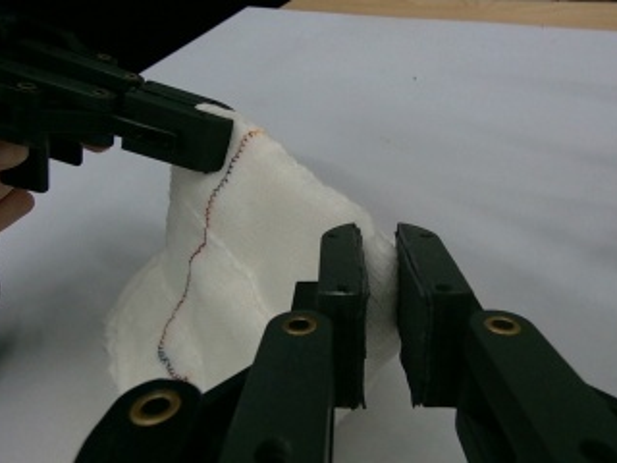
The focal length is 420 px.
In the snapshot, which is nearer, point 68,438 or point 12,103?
point 12,103

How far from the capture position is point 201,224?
0.564 ft

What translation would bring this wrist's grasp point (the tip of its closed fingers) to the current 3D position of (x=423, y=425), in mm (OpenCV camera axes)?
(26, 65, 44)

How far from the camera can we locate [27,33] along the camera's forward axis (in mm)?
179

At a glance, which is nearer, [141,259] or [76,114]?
[76,114]

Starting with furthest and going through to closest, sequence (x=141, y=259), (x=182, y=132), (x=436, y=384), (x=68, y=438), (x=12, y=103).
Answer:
(x=141, y=259) > (x=68, y=438) > (x=182, y=132) > (x=12, y=103) > (x=436, y=384)

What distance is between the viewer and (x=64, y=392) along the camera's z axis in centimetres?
21.9

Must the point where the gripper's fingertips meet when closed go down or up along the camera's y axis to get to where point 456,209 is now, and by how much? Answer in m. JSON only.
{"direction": "up", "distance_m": 0.021}

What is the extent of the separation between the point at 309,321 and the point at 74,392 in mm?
199

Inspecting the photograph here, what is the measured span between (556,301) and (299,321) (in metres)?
0.15

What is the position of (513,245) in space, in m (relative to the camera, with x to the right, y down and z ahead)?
(0.100, 0.007, 0.196)

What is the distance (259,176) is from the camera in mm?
155

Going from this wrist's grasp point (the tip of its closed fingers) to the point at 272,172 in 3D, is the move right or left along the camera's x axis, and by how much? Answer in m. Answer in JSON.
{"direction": "left", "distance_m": 0.030}

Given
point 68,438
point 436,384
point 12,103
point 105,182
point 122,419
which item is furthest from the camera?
point 105,182

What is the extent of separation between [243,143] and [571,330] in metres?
0.15

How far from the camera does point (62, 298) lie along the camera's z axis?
27.1 centimetres

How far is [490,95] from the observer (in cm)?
28.4

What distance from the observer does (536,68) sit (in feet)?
0.95

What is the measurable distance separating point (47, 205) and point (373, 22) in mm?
351

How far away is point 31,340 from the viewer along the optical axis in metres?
0.25

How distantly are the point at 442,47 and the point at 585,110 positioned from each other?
146mm

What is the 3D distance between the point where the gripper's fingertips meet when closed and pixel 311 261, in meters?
0.02

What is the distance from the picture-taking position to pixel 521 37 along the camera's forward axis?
12.79 inches

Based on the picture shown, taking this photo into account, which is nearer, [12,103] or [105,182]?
[12,103]

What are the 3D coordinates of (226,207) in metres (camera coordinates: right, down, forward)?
(-0.031, -0.009, 0.164)

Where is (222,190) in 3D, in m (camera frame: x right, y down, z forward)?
(-0.033, -0.016, 0.167)

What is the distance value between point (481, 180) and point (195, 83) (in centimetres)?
33.3
